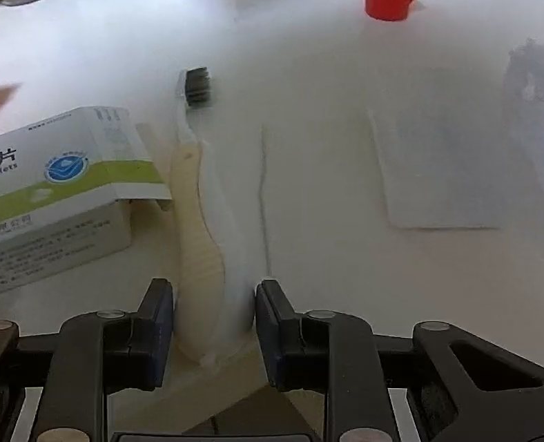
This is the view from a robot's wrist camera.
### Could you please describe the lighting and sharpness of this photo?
Rather dim and slightly soft.

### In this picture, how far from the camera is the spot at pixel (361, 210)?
Depth: 216 mm.

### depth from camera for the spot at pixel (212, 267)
It's 151 mm away.

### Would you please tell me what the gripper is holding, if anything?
The gripper is holding a toothbrush by its thick cream and white handle.

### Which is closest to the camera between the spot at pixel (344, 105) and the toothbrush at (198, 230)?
The toothbrush at (198, 230) sits closer.

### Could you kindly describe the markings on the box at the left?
The box is white with a green band and a blue oval logo.

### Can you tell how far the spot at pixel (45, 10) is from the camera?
377 mm from the camera.

